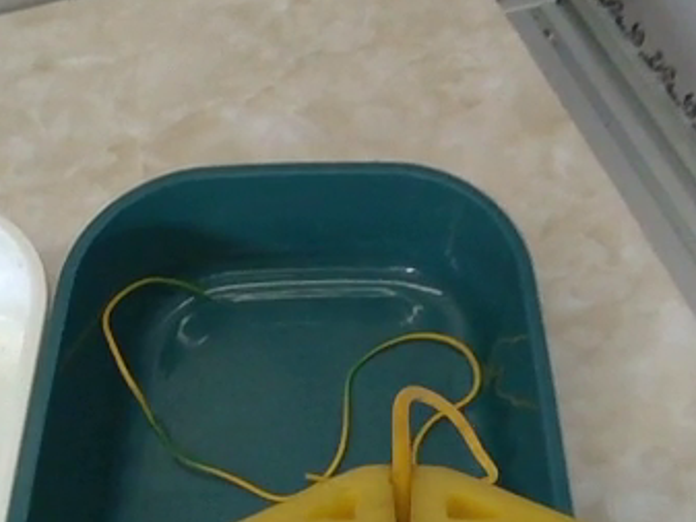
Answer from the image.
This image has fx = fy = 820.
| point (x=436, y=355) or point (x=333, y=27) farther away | Point (x=333, y=27) |
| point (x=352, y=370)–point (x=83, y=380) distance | 10.1 centimetres |
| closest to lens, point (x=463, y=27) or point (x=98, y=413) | Point (x=98, y=413) |
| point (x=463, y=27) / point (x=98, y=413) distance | 27.1 centimetres |
